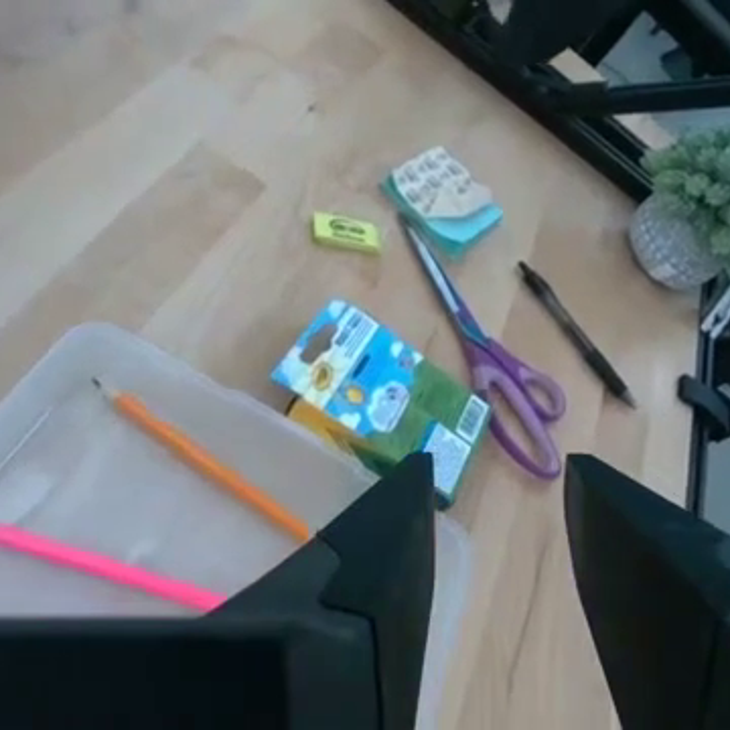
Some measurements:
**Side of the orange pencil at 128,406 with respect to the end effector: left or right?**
left

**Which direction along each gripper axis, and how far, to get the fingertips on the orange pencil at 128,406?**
Left: 156 mm, down: 63 mm, forward: 182 mm

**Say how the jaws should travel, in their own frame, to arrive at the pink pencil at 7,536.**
Left: 181 mm, down: 92 mm, forward: 120 mm

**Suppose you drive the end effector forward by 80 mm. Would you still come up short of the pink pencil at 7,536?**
Yes

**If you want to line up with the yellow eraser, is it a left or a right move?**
left

